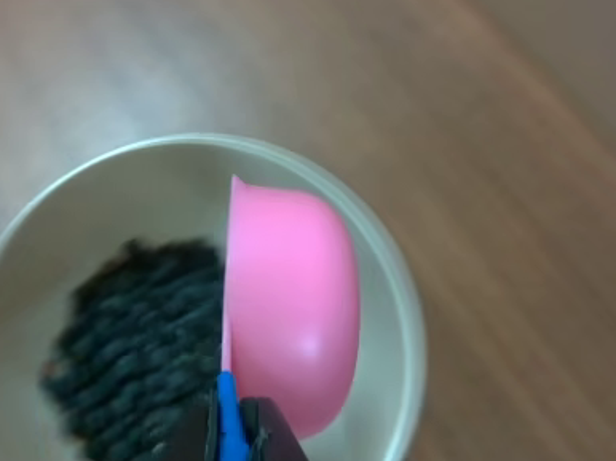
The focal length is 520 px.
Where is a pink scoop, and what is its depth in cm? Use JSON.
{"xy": [291, 343], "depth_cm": 12.6}
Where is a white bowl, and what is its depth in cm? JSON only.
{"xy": [149, 193], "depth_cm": 24.4}
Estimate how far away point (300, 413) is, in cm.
12.6
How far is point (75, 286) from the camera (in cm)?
24.8
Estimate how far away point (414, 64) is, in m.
0.380
